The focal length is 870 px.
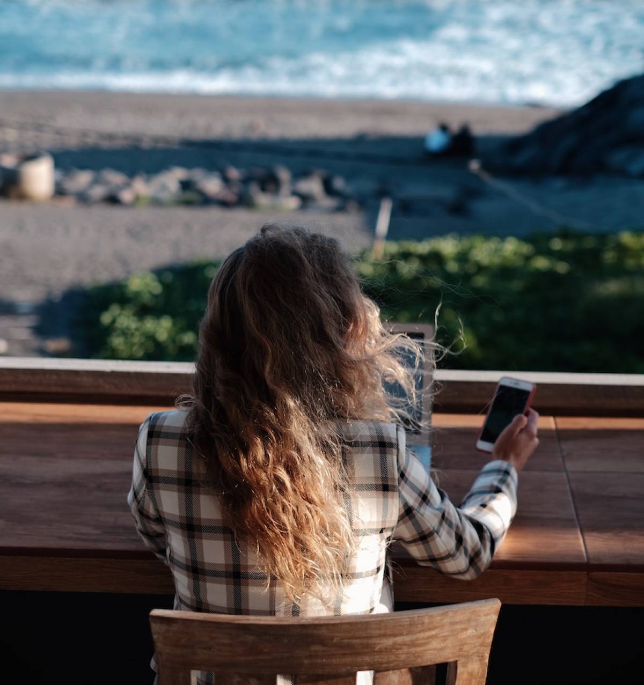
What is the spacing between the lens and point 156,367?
7.04 ft

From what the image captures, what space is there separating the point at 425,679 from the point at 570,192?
1104 cm

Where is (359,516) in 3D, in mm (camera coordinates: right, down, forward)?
(58, 269, 1340)

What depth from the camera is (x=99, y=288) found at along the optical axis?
306 inches

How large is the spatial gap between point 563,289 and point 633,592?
16.8 feet

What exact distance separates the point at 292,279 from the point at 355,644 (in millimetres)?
520

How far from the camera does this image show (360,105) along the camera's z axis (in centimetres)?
1814

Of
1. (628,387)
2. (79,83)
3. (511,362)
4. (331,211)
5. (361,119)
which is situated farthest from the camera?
(79,83)

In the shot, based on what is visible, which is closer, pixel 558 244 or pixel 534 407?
pixel 534 407

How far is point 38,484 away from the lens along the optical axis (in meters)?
1.83

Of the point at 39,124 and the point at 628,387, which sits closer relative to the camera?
the point at 628,387

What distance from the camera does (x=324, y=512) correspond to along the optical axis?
1296mm

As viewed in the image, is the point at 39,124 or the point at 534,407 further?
the point at 39,124

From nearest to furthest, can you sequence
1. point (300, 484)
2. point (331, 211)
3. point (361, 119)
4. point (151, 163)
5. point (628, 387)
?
point (300, 484)
point (628, 387)
point (331, 211)
point (151, 163)
point (361, 119)

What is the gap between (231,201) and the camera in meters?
11.1

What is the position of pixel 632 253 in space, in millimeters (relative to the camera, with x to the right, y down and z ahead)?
(2643, -754, 7391)

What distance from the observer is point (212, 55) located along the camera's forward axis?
26156 mm

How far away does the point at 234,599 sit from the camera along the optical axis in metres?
1.35

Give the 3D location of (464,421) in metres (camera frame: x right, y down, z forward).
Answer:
(0.34, 0.19, 2.06)

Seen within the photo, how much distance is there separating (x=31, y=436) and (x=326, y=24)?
30.1 m

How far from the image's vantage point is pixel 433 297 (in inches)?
255

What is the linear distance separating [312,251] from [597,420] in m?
1.07

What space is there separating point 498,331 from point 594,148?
831 centimetres
